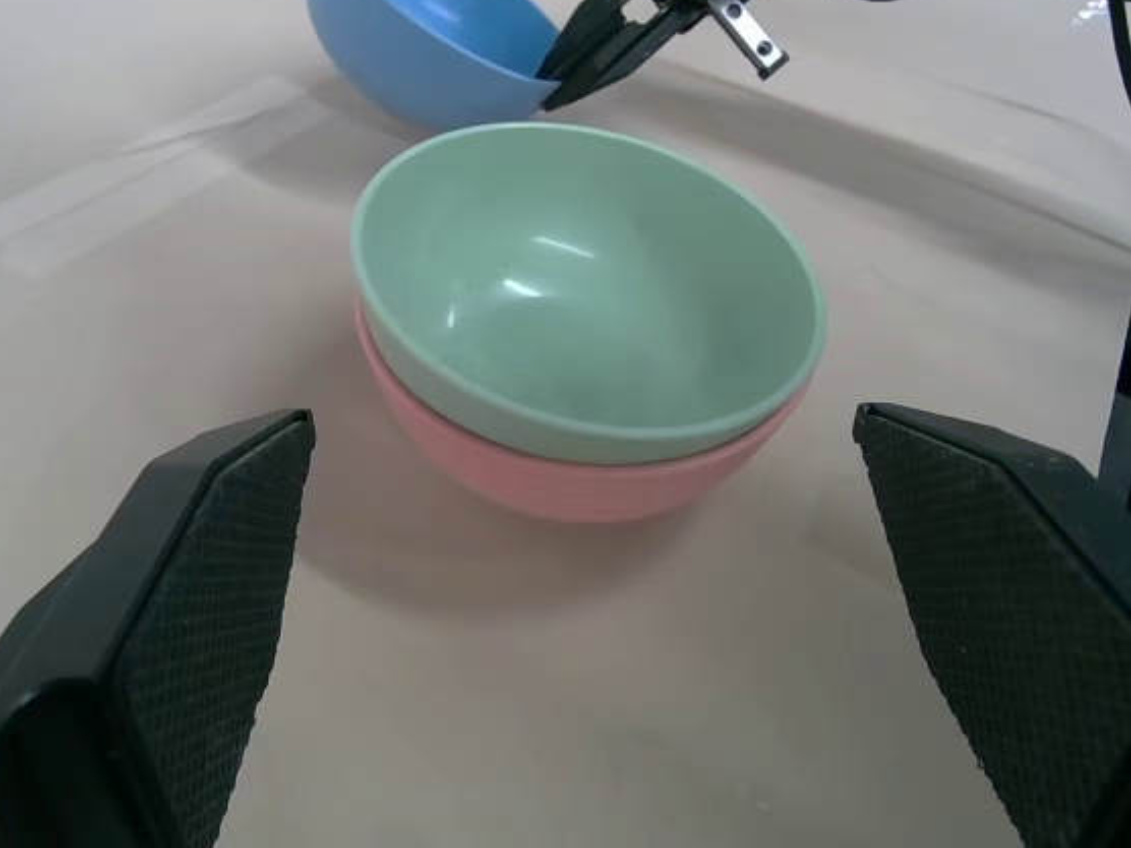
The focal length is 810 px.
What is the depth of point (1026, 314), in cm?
32.7
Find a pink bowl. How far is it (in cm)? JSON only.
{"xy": [538, 487], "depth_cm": 20.2}
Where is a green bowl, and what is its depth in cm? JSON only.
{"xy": [586, 299], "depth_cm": 29.2}
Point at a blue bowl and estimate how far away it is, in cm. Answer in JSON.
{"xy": [438, 39], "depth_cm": 31.9}
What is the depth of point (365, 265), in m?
0.216
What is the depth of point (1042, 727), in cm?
6.8
